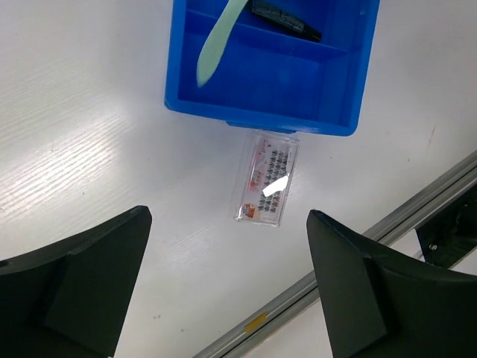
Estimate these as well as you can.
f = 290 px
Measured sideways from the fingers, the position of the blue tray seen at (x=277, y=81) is 2.0 inches to the right.
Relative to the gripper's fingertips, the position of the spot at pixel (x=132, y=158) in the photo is higher.
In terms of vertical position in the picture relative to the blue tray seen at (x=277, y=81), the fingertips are further down.
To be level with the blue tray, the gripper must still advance 9.3 inches.
